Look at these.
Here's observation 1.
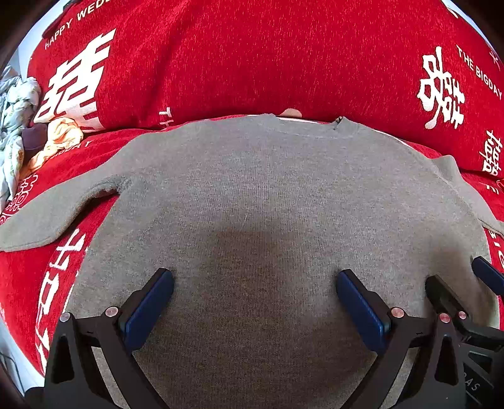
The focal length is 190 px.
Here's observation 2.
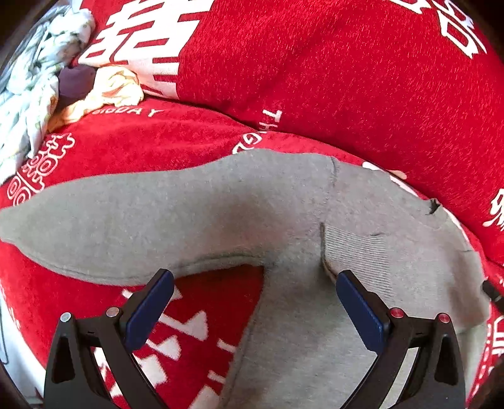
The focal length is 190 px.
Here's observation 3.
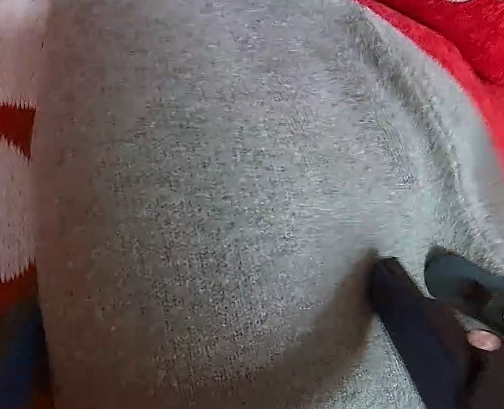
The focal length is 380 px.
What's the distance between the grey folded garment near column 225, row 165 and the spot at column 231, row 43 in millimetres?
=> ~48 millimetres
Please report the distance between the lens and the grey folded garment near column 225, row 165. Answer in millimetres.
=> ~113 millimetres
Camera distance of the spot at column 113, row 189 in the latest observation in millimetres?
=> ~99 millimetres
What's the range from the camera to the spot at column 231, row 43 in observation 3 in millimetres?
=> ~128 millimetres
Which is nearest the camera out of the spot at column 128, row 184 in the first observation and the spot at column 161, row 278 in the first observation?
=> the spot at column 161, row 278 in the first observation
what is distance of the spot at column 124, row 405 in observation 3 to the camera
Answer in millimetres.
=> ~88 millimetres
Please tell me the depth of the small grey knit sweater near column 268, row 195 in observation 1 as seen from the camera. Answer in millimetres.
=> ~154 millimetres
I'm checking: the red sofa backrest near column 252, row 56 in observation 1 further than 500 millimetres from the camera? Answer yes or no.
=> no
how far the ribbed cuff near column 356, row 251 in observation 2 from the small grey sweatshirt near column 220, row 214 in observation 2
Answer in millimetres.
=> ~129 millimetres
